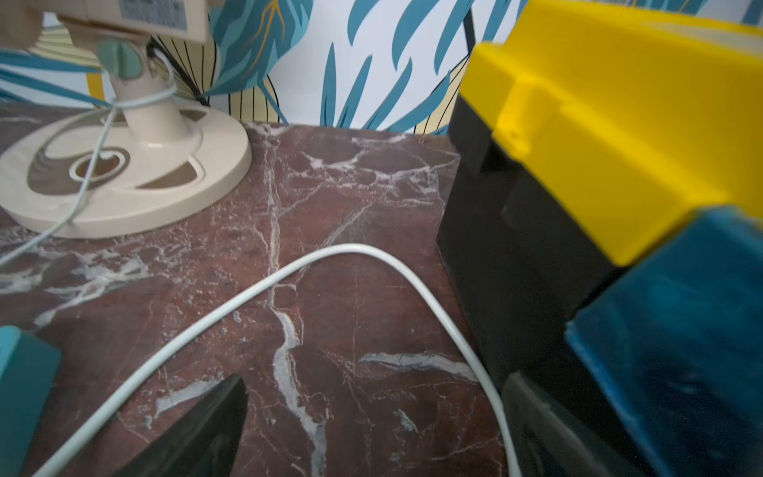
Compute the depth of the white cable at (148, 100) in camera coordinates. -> about 9.8 in
